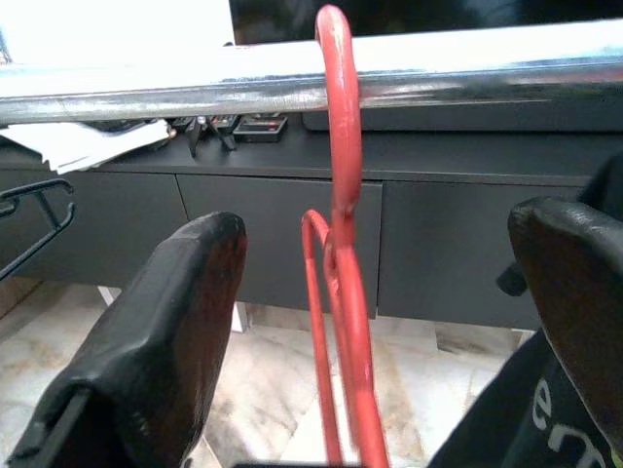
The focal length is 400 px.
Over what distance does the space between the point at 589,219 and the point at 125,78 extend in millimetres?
148

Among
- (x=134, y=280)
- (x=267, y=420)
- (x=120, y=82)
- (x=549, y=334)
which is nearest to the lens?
(x=134, y=280)

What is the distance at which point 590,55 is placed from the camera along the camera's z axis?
0.379 ft

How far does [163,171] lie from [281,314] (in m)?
0.595

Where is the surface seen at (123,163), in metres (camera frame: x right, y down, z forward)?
(-0.373, -0.132, 0.775)

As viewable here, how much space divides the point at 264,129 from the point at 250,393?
0.637 meters

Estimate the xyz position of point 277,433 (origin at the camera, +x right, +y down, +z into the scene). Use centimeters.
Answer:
(-7.7, 45.9, 89.0)

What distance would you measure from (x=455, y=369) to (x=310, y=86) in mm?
1018

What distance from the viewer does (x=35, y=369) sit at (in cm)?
106.5

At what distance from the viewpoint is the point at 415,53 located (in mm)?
119

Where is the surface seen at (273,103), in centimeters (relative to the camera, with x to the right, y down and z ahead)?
(-1.4, -4.5, 14.1)

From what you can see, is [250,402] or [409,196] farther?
[250,402]

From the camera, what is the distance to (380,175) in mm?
659

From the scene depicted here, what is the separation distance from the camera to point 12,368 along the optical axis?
1074mm

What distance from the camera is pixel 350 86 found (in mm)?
104

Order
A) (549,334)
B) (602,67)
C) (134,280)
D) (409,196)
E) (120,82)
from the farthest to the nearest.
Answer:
(409,196)
(120,82)
(602,67)
(549,334)
(134,280)

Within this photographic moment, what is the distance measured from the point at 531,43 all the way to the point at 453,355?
1.031 meters

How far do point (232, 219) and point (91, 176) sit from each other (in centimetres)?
81.6

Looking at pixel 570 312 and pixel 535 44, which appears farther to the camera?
pixel 535 44

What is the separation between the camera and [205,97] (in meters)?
0.143

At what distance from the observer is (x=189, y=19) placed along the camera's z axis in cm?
95.0

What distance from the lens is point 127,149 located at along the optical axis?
0.785 metres

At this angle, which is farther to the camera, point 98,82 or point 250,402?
point 250,402
